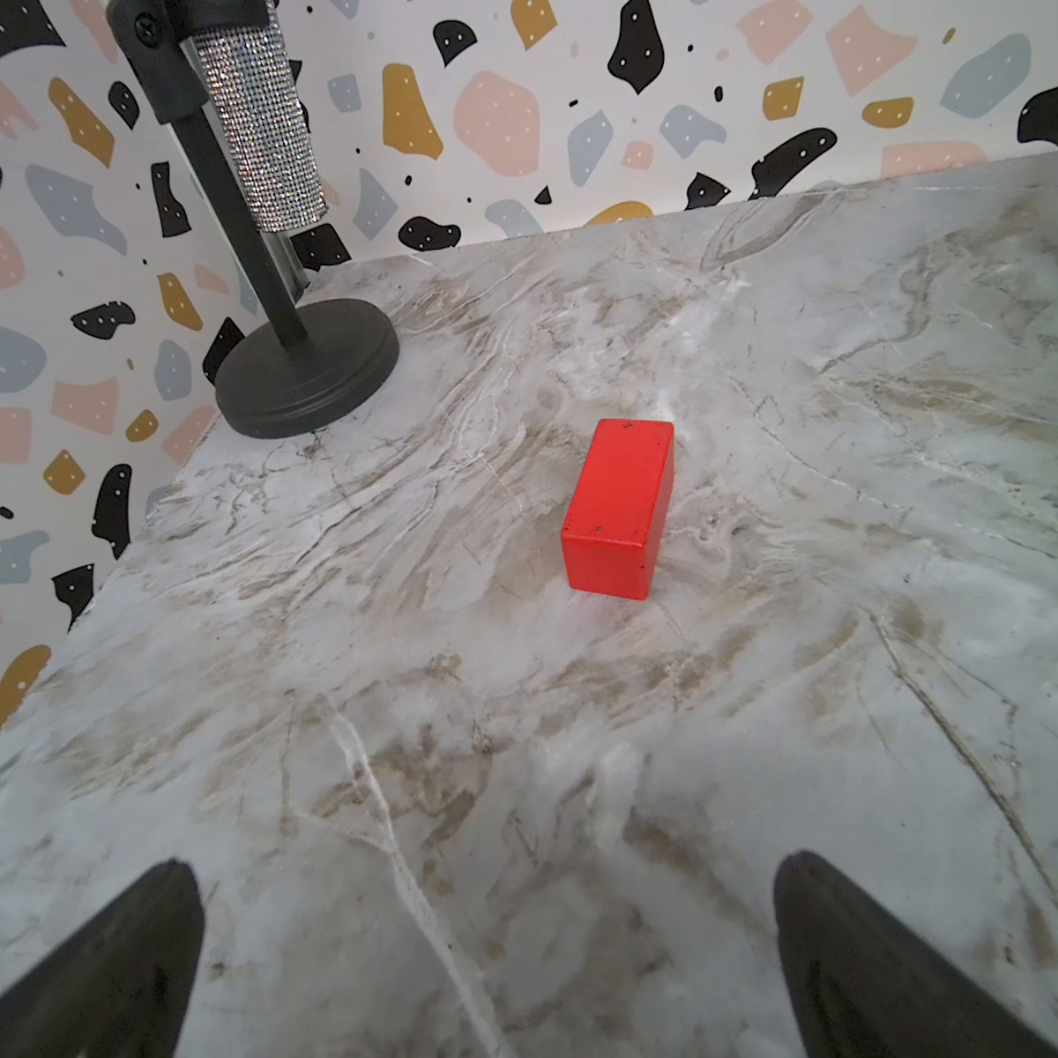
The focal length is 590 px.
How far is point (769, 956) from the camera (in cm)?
14.0
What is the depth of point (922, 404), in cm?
23.3
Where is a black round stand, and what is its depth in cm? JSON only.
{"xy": [280, 391], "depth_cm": 32.1}
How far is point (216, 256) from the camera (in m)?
0.44
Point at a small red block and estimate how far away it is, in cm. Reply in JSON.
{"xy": [615, 516], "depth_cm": 19.7}
